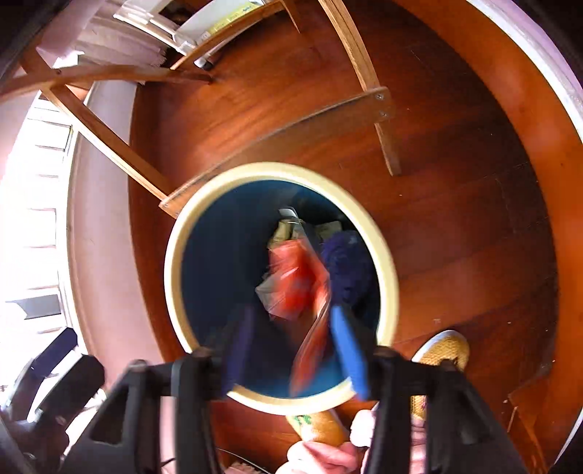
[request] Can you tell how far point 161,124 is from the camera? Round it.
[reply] Maybe 62cm.
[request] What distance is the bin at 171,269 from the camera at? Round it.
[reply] 23cm from the camera.
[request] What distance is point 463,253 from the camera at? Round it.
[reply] That's 32cm.
